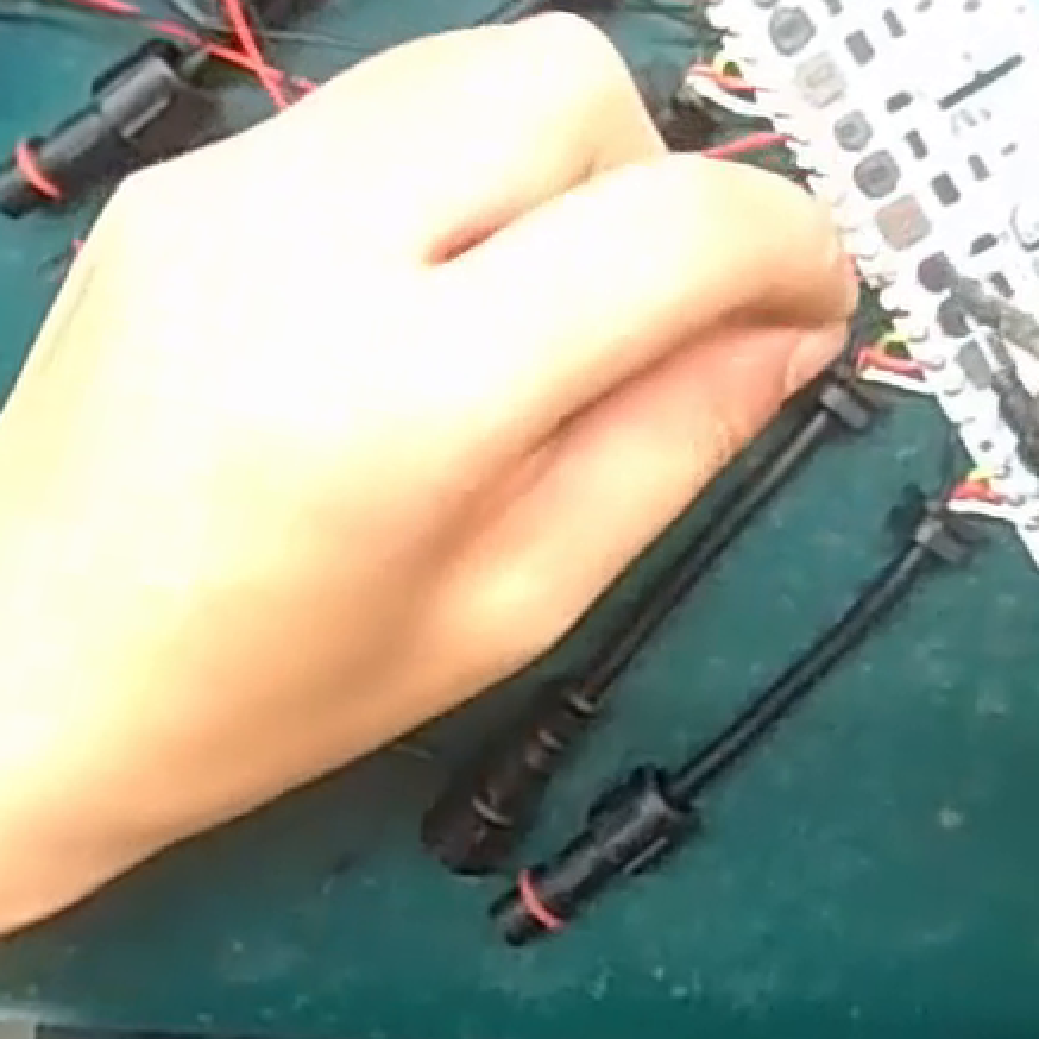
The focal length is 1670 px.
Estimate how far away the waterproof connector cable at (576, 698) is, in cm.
24.9
